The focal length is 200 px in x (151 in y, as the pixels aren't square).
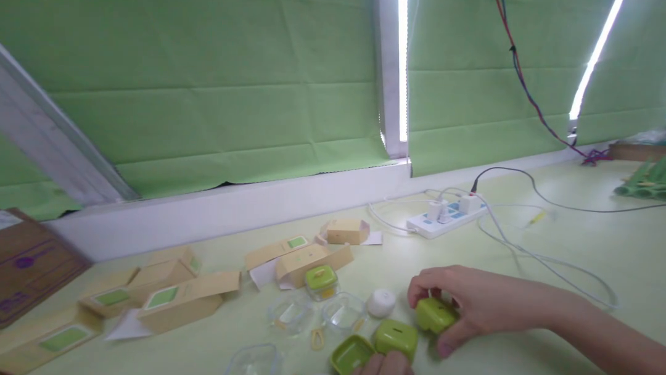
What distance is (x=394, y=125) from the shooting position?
60.9cm

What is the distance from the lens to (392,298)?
10.00 inches

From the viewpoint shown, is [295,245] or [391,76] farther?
[391,76]

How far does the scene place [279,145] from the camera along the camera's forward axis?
598 mm

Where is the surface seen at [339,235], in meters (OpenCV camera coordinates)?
(0.016, 0.133, 0.419)

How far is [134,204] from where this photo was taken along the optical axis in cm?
51.6

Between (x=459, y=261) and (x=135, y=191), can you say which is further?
(x=135, y=191)

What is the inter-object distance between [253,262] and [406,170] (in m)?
0.496

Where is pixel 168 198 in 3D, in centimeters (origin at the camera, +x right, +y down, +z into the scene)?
(-37.1, 3.6, 49.8)

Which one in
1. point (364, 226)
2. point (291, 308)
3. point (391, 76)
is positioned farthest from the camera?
point (391, 76)

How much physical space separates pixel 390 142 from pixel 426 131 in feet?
0.367

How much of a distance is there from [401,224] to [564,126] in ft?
2.911

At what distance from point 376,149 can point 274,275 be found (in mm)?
548

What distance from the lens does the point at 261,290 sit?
337 mm

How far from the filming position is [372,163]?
26.76 inches

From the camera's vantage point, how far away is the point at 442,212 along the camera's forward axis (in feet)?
1.366

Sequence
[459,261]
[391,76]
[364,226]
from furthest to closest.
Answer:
[391,76], [364,226], [459,261]

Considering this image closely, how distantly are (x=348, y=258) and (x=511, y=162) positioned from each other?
758mm

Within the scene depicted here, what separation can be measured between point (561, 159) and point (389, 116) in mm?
773

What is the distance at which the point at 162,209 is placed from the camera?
492mm

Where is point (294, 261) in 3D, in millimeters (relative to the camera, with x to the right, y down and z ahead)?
(-63, 161, 336)

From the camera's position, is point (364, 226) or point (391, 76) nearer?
point (364, 226)

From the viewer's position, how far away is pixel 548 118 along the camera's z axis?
0.655 meters
